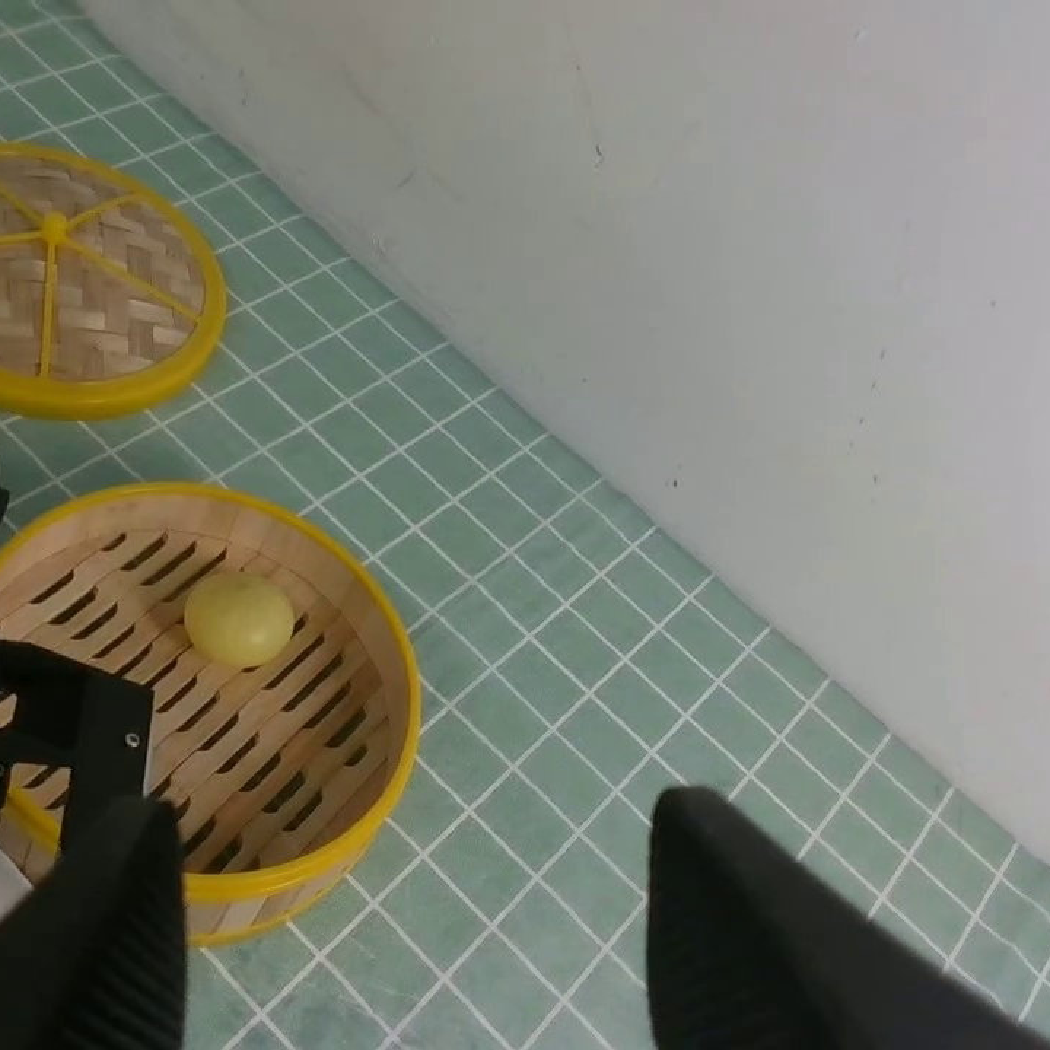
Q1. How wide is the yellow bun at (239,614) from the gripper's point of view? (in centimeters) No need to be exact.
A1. My estimate is 5 centimeters.

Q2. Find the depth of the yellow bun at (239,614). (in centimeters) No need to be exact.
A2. 66 centimeters.

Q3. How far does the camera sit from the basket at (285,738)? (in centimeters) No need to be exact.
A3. Around 66 centimeters.

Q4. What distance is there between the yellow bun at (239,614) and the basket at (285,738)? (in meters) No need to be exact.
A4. I get 0.07 meters.

